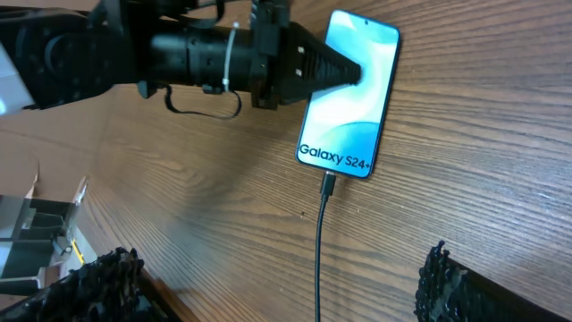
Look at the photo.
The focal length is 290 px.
Compared with the jaws, is the phone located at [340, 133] on the left or the right?
right

Along the gripper's pointing direction, would the phone lie beyond a 6 inches advance?
yes

